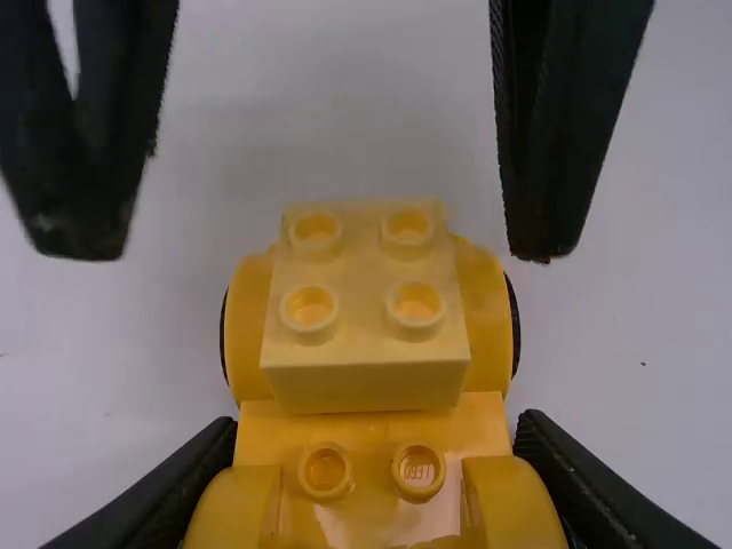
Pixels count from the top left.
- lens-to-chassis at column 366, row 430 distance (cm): 7.7
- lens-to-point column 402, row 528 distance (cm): 6.9
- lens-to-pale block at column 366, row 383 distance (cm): 7.0
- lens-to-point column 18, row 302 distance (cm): 12.3
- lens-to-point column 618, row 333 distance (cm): 11.4
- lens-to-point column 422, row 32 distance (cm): 19.8
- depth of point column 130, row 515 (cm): 5.6
